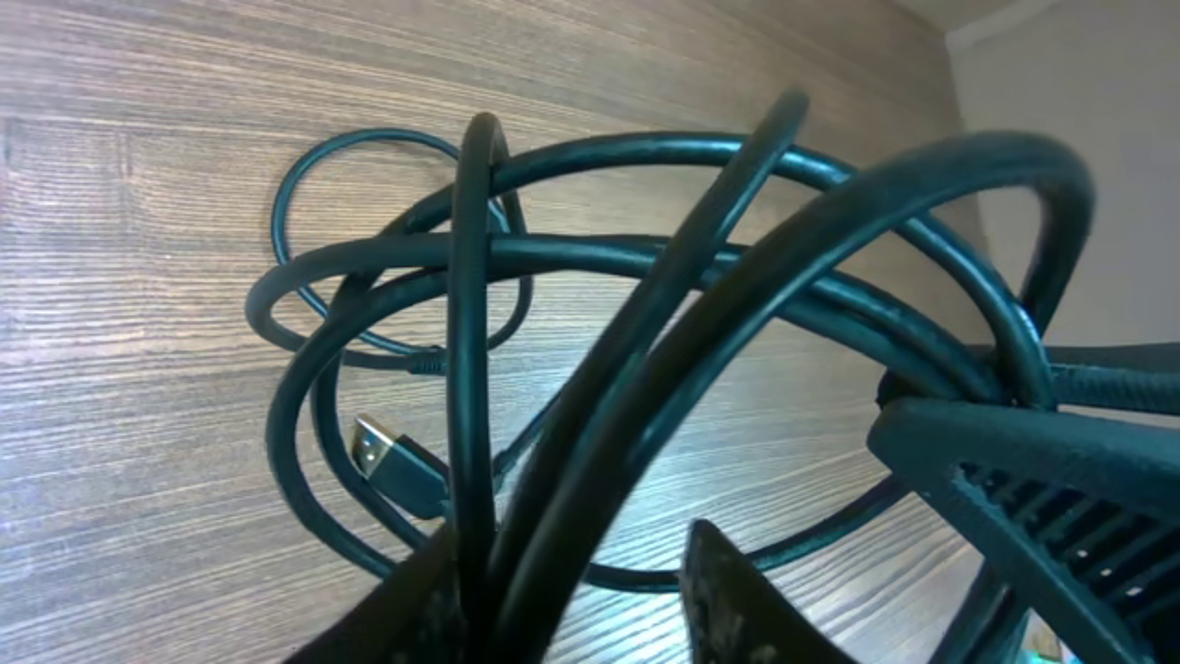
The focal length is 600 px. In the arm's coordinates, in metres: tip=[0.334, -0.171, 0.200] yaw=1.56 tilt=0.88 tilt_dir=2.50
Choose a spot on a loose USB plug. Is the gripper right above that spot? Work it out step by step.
Loose USB plug: pixel (397, 462)
Going straight down, the gripper lands at: (418, 513)
Offset right in the image ~ -0.006 m
Offset up in the image ~ 0.013 m
Image right, in the arm's axes = (cos(yaw), sin(yaw)) = (cos(1.56), sin(1.56)) = (0.011, 1.000)
Image up, in the arm's axes = (-sin(yaw), cos(yaw)) = (-1.000, 0.011)
Move = offset right * image right + offset up * image up = -0.006 * (0.011, 1.000) + 0.013 * (-1.000, 0.011) = (-0.013, -0.006) m
Goal = tip + move = (0.334, -0.171) + (-0.013, -0.006) = (0.321, -0.177) m
Length of the move = sqrt((-0.013)**2 + (-0.006)**2) = 0.014 m
Lined up (within 0.02 m)? 0.014 < 0.02, so yes
